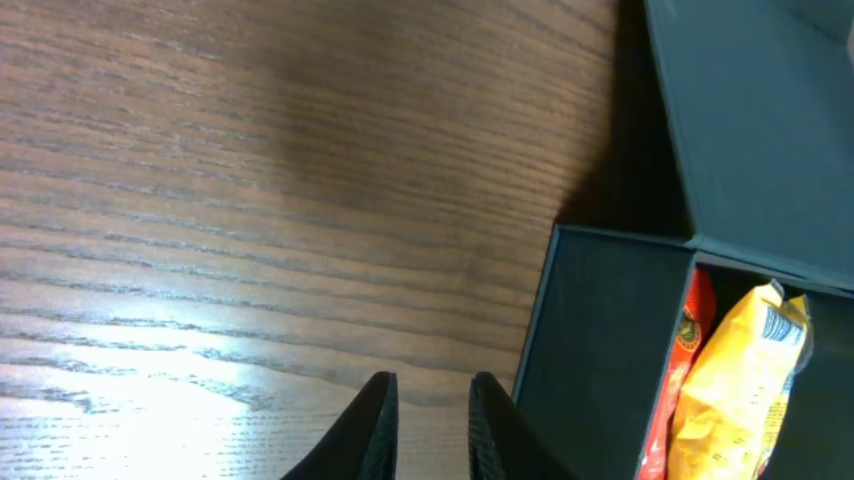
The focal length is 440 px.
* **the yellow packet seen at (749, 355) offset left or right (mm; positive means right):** 169
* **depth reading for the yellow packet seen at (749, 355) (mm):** 226
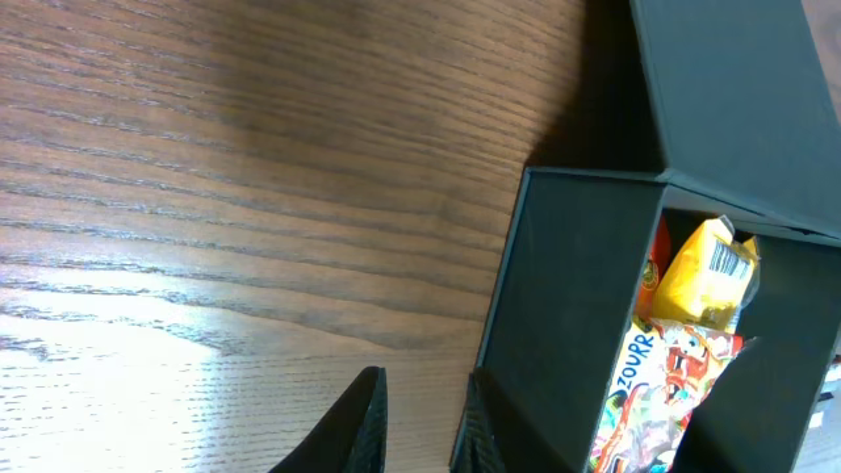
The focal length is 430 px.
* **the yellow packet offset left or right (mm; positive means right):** 158
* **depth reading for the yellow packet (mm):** 238
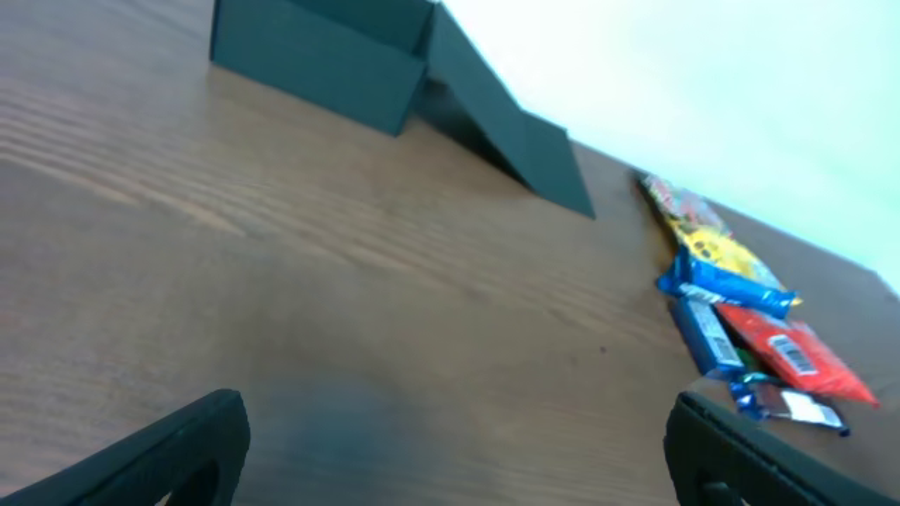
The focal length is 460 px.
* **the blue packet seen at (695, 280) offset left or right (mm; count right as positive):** 245
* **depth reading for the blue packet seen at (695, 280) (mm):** 460
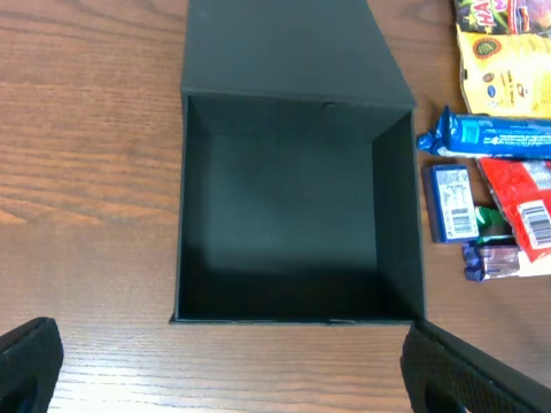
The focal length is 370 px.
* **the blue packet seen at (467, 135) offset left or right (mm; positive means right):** 230
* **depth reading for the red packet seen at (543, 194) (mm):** 346
